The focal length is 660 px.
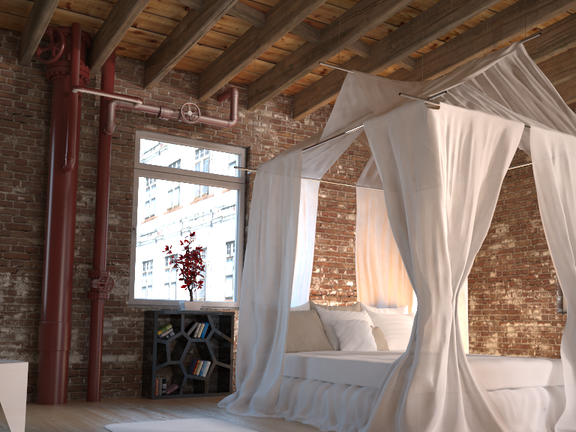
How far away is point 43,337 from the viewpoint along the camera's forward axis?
5818 millimetres

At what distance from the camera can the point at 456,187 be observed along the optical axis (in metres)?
4.15

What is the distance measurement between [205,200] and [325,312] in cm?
204

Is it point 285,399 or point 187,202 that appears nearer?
point 285,399

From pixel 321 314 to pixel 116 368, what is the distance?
2085 millimetres

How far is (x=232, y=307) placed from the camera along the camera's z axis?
7.18m

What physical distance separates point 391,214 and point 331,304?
3589 millimetres

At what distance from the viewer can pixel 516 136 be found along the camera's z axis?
443cm

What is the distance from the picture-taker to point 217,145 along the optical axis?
7.32m

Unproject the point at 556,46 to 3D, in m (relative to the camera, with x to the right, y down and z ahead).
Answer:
(2.44, -1.54, 6.09)

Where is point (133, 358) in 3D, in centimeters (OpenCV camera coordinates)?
(-151, 139, 645)

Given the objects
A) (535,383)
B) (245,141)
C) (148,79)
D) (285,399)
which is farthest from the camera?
(245,141)

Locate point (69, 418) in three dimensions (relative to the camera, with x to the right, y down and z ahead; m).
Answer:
(-1.64, 1.52, 4.92)

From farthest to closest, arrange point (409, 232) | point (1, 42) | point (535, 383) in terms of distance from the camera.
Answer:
point (1, 42) → point (535, 383) → point (409, 232)

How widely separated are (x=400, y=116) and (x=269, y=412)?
245 centimetres

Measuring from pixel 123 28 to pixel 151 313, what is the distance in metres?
2.59

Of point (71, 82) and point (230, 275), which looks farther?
point (230, 275)

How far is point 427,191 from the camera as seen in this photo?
4.01 metres

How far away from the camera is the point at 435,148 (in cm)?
400

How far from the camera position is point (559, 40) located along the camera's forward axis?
19.9 feet

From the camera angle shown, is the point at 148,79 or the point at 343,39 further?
the point at 148,79

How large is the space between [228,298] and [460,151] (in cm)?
368

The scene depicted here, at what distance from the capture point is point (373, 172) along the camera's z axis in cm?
640
